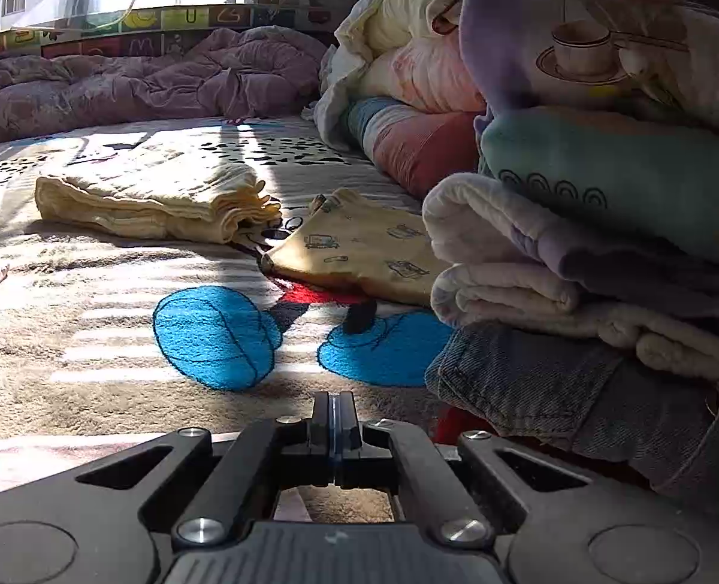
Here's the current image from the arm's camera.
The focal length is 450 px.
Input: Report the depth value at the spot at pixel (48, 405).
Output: It's about 7.2 in away.
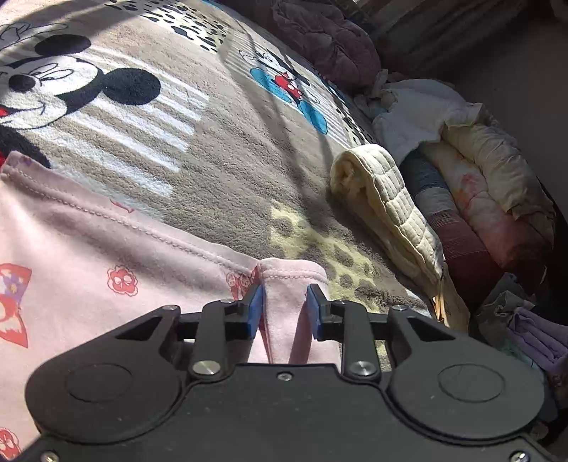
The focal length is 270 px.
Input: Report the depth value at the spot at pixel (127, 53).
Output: It's about 7.5 in away.
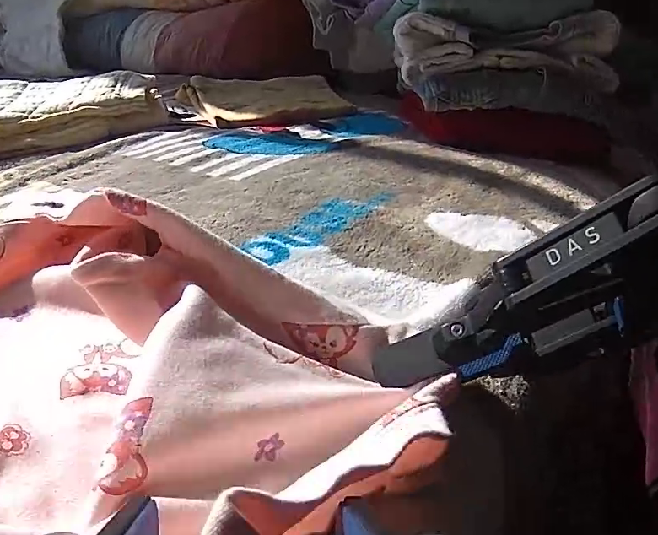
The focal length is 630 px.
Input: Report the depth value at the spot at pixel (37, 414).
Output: It's about 8.4 in away.
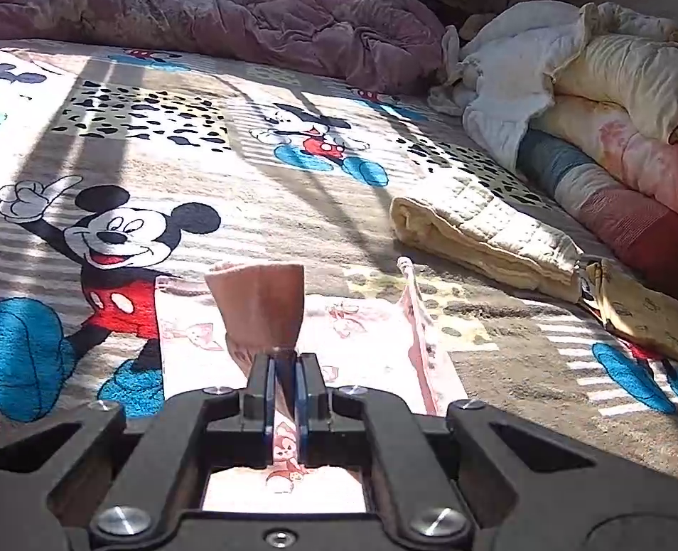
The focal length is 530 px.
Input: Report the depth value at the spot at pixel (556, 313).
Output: It's about 23.6 in away.
